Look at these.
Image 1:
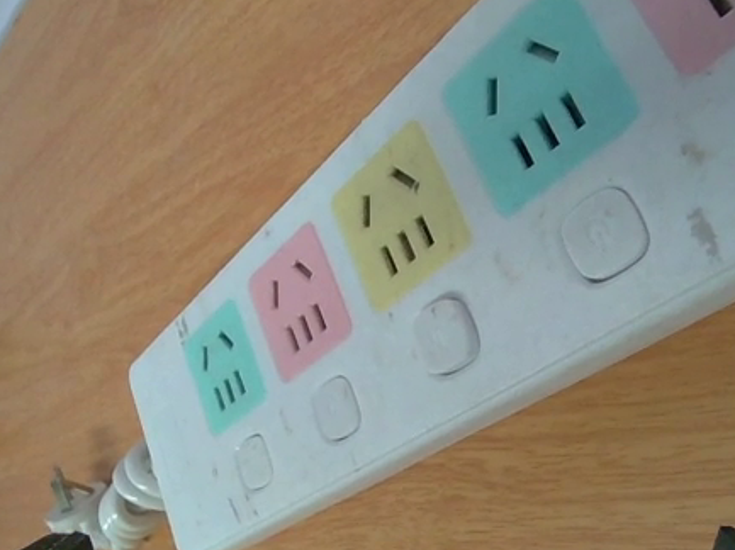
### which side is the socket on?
right

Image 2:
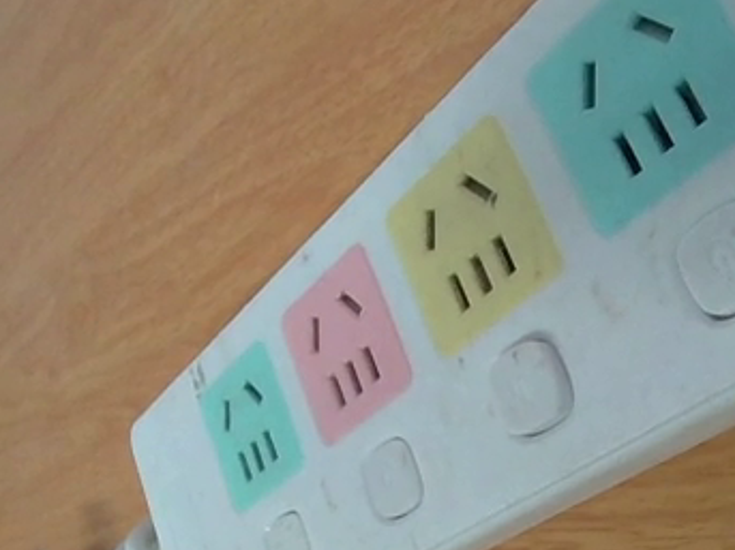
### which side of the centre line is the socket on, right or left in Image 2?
right

